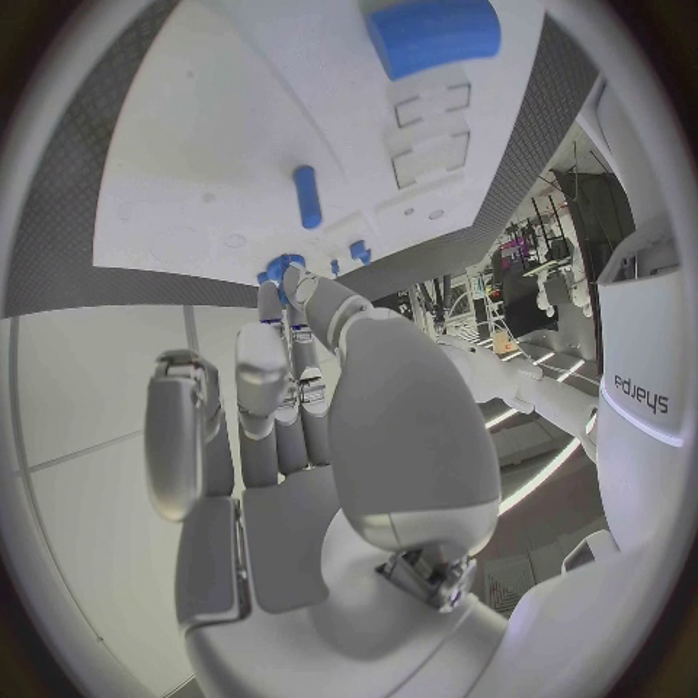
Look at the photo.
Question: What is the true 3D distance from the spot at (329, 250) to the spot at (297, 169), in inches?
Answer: 6.2

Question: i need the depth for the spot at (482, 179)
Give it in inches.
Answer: 6.7

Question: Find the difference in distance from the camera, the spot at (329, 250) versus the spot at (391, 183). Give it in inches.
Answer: 4.5

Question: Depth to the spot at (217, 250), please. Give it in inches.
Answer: 7.8

